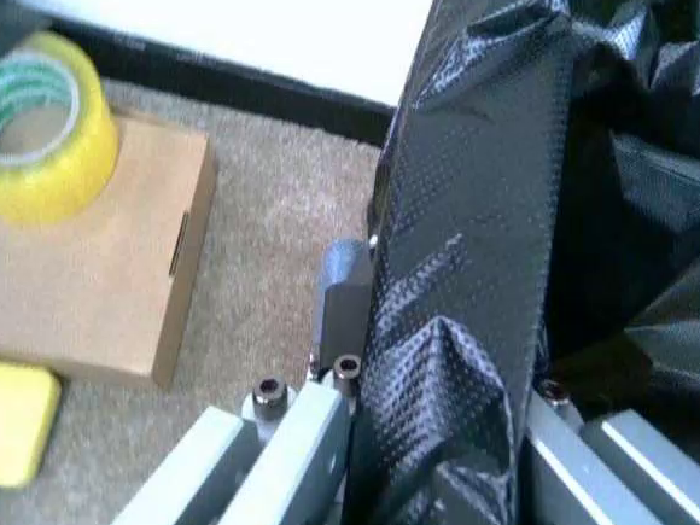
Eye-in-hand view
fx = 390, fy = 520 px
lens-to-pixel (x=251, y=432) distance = 7cm
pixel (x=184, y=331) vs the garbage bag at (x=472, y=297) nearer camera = The garbage bag at (x=472, y=297)
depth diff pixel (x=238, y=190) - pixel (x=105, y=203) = 10cm
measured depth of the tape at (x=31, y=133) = 35cm
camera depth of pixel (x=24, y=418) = 30cm
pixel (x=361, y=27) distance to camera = 39cm
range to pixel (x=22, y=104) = 35cm
